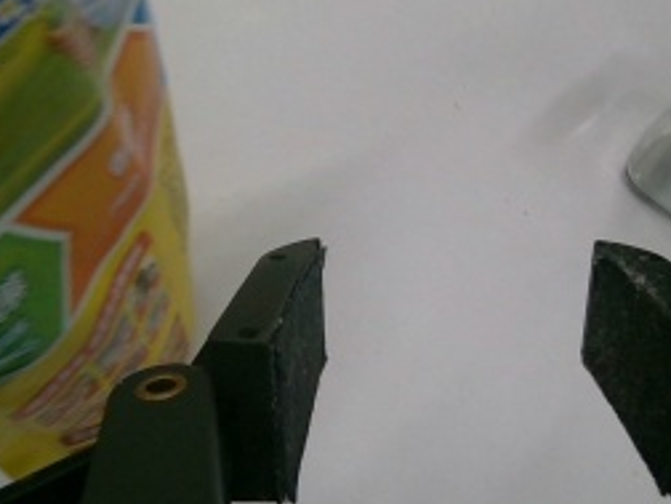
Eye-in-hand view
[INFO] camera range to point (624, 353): 3.5 in
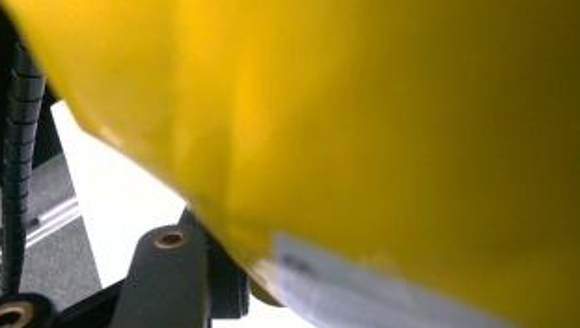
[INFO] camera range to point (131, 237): 10.4 in
